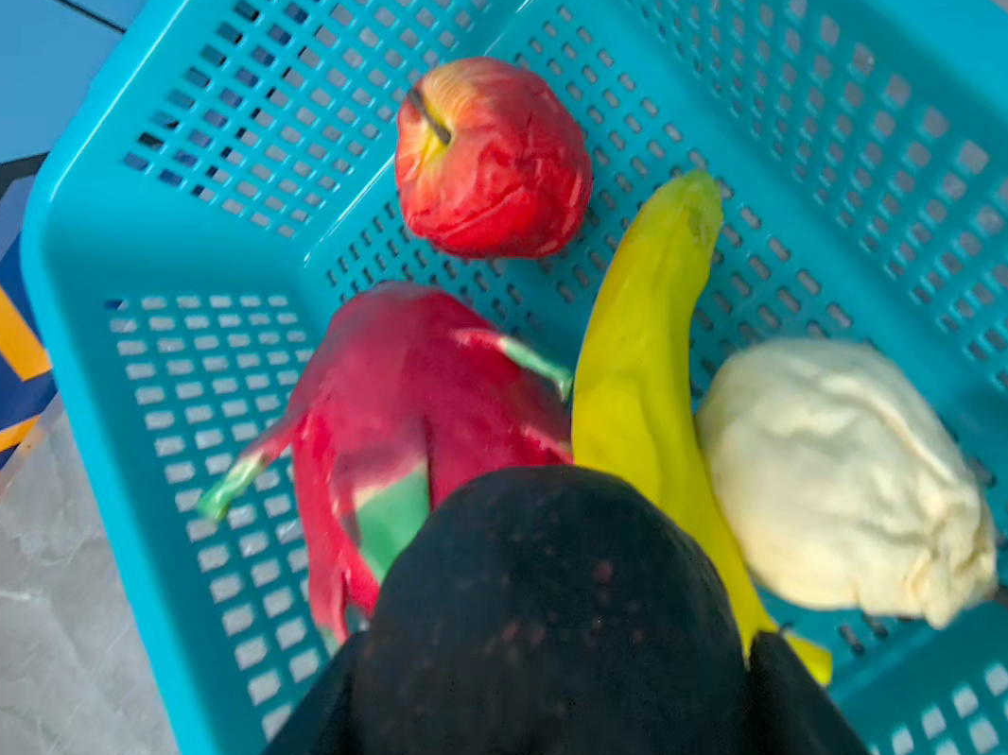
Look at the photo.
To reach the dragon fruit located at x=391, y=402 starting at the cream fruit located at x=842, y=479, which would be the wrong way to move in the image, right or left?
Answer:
right
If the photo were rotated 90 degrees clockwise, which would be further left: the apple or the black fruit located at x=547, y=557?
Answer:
the black fruit
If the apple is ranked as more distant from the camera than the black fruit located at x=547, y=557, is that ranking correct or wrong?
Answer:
correct
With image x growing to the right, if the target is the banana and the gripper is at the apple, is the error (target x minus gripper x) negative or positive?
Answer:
positive
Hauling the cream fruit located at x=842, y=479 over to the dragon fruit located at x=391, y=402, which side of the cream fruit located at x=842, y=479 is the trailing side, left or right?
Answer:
right
